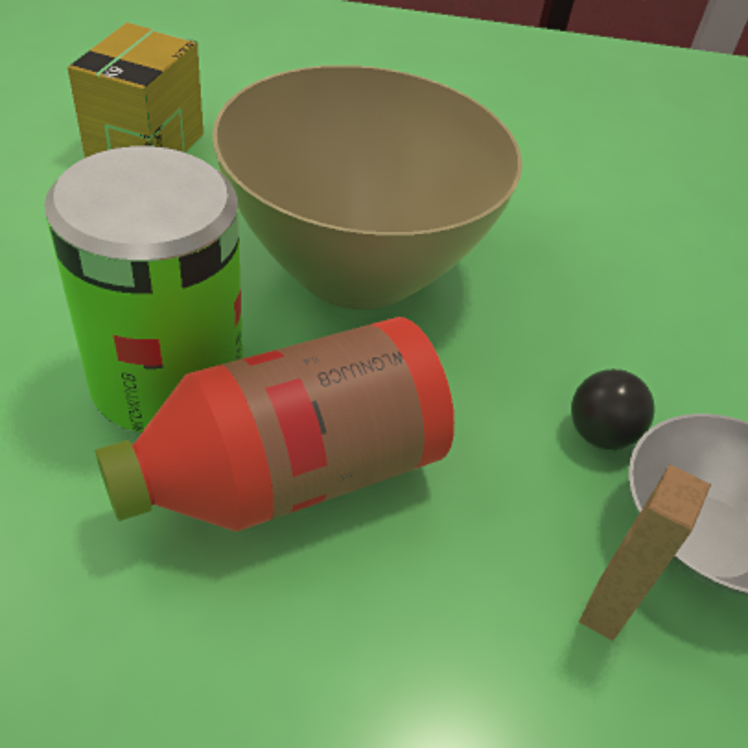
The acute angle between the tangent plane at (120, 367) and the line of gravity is 0 deg.
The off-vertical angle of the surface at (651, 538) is 0 deg.
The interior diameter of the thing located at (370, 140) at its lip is 153 millimetres.
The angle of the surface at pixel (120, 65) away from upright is 90 deg.
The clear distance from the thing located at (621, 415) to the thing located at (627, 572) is 67 millimetres.
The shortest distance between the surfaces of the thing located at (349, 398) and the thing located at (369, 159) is 29 millimetres.
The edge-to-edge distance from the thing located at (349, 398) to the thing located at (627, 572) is 82 millimetres.
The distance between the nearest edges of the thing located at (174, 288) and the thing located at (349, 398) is 5 millimetres.
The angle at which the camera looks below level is 45 deg.
